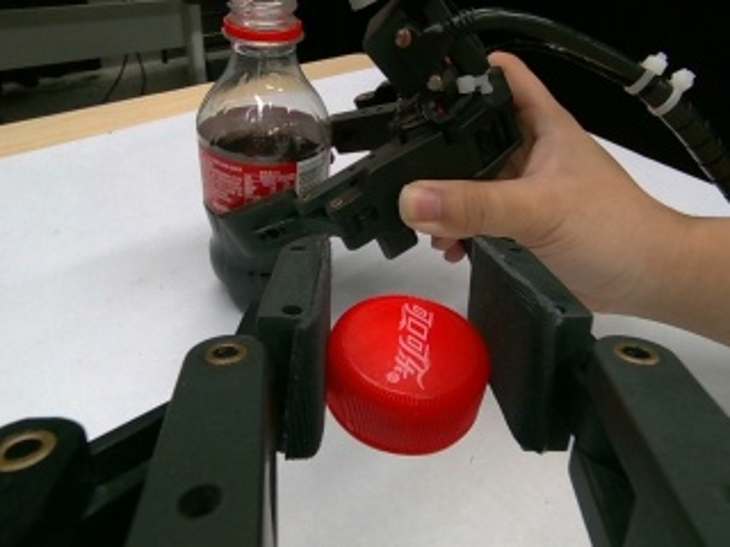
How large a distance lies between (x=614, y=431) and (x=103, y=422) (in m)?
0.22

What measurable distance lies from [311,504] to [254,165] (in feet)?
0.48

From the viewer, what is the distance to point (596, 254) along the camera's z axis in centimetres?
20.5

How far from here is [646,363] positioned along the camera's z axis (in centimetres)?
7.1

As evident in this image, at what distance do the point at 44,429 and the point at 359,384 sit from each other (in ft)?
0.15

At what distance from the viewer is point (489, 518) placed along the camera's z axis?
0.684 feet

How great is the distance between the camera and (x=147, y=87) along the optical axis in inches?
74.91

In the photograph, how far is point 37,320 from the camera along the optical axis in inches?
10.11

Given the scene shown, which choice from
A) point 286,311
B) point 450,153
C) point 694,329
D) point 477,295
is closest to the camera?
point 286,311

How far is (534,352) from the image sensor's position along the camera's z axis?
0.08 meters

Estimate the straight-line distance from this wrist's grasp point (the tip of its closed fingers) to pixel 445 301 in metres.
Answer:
0.19

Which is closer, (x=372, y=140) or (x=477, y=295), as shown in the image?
(x=477, y=295)

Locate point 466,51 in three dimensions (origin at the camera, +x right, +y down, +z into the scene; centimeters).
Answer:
(3.9, -8.5, 18.9)

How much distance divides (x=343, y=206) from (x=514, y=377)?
120 mm

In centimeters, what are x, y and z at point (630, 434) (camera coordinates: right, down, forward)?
(3.3, 2.0, 6.1)

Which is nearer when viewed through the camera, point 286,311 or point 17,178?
point 286,311

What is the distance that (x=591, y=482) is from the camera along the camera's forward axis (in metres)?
0.07

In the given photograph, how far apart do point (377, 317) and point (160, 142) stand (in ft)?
1.19

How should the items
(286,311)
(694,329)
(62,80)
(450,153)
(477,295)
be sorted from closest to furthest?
(286,311)
(477,295)
(450,153)
(694,329)
(62,80)

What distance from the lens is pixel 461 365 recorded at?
93 mm

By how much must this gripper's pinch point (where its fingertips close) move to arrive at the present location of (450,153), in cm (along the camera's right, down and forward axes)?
(2.4, -5.5, 8.3)

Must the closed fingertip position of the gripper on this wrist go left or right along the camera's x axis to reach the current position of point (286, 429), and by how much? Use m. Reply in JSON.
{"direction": "left", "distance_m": 0.023}

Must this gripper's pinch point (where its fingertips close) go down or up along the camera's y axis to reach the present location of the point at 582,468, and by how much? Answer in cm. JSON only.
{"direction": "down", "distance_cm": 2.3}

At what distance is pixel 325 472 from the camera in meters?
0.21

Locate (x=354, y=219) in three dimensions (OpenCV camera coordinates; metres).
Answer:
(-0.004, -0.022, 0.200)

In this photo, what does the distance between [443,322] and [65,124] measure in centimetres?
47.5
